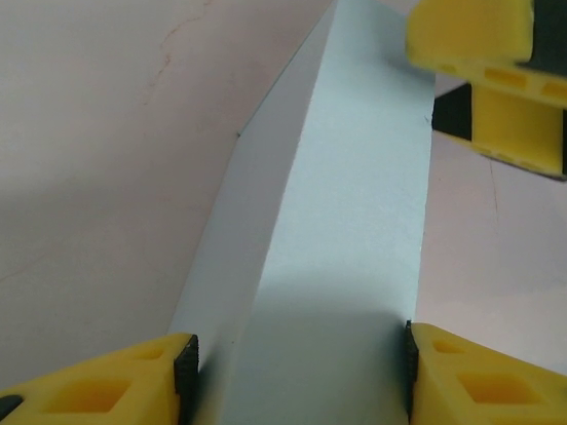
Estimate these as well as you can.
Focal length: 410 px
Need the farther of point (34, 86) and the box near (339, 243) from the camera.
Answer:
Checking point (34, 86) against the box near (339, 243), the farther from the camera turns out to be point (34, 86).
Let me know the depth of point (142, 116).
Answer:
The camera depth at point (142, 116) is 19.1 centimetres.
How far off is point (427, 76) from whoever took this picture?
Answer:
The depth of point (427, 76) is 12.8 centimetres.
Compute the norm of the vector from the box near (339, 243) to point (127, 98).
Answer:
Measured in 3D, the distance from the box near (339, 243) to point (127, 98) is 14.4 centimetres.
Compute the depth of point (324, 334) in camera coordinates.
Answer:
The camera depth at point (324, 334) is 8.4 centimetres.
How far into the scene is point (127, 98), counting from the camera?
Answer:
The range from the camera to point (127, 98) is 19.1 centimetres.
